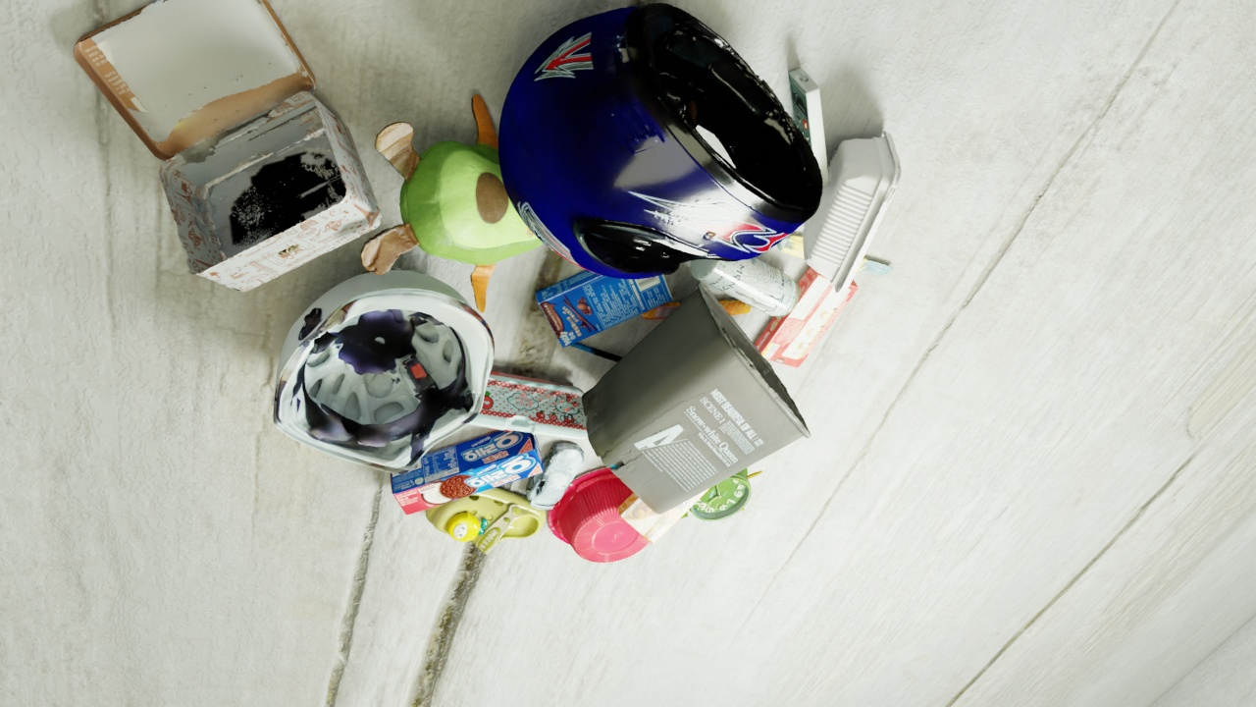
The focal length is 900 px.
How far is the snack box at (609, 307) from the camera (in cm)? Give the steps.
Edges: (550, 326), (662, 275)
Actual size parallel to the image plane ≈ 15.5 cm
Size in the image = √((662 - 550)² + (326 - 275)²) = 123 px
Depth = focal length · actual size / size in the image = 900 · 15.5 / 123 = 113.4 cm
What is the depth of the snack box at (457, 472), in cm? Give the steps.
Edges: (392, 490), (536, 446)
Actual size parallel to the image plane ≈ 21.1 cm
Size in the image = √((536 - 392)² + (490 - 446)²) = 151 px
Depth = focal length · actual size / size in the image = 900 · 21.1 / 151 = 125.8 cm
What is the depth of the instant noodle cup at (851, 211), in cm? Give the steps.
Edges: (887, 133), (826, 280)
Actual size parallel to the image plane ≈ 19.1 cm
Size in the image = √((887 - 826)² + (280 - 133)²) = 159 px
Depth = focal length · actual size / size in the image = 900 · 19.1 / 159 = 108.1 cm
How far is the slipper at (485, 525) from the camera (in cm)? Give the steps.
Edges: (425, 512), (545, 523)
Actual size parallel to the image plane ≈ 17.9 cm
Size in the image = √((545 - 425)² + (523 - 512)²) = 121 px
Depth = focal length · actual size / size in the image = 900 · 17.9 / 121 = 133.1 cm
